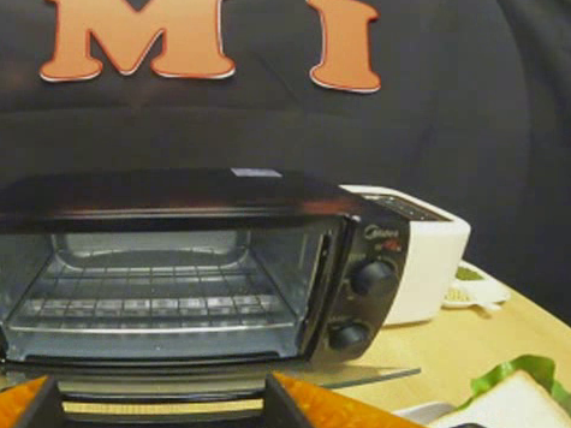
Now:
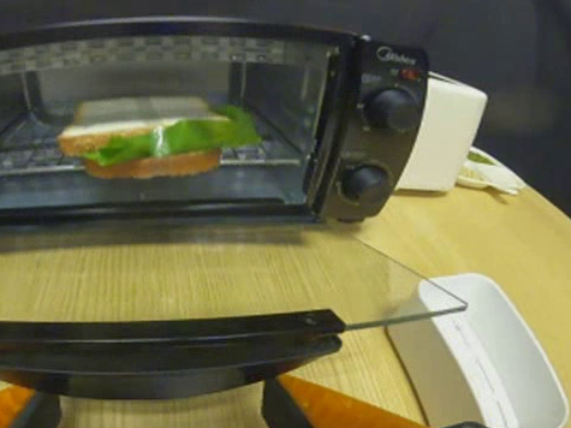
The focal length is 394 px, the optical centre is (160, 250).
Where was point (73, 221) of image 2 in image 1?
[101, 369]
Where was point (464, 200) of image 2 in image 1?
[449, 322]
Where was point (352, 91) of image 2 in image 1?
[340, 268]
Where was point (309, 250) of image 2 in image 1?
hidden
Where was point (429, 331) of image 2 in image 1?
out of view
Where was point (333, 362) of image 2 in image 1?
out of view
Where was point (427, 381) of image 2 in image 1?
out of view
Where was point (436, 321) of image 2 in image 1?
out of view
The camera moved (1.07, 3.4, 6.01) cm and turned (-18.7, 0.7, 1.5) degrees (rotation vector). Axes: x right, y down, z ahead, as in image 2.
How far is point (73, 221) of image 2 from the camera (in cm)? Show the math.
Match in image 1: (101, 369)
Lens distortion: too large to triangulate
Depth ≈ 29.2 cm
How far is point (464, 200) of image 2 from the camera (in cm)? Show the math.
Match in image 1: (449, 322)
Lens distortion: too large to triangulate
Depth ≈ 37.5 cm
